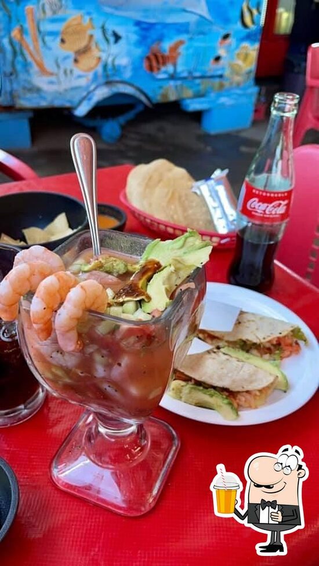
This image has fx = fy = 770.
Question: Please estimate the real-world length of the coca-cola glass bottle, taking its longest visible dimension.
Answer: 22.5 centimetres.

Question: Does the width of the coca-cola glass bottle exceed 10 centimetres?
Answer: no

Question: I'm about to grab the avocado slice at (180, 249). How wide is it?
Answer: Somewhere near 2.9 centimetres.

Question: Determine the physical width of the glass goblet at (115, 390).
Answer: I'd estimate 9.8 centimetres.

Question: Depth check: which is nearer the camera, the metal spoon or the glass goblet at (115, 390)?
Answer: The glass goblet is in front.

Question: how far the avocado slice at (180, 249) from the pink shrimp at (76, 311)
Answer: The distance is about 12.3 centimetres.

